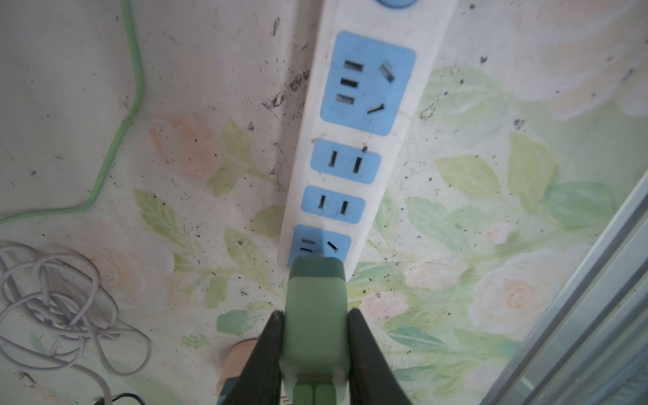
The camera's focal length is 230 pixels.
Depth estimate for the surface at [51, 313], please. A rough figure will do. about 203 mm
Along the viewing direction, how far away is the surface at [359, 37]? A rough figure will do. about 93 mm
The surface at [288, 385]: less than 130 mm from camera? yes
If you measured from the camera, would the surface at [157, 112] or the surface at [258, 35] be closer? the surface at [258, 35]
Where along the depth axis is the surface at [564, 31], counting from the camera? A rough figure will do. about 110 mm
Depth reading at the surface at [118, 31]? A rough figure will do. about 125 mm
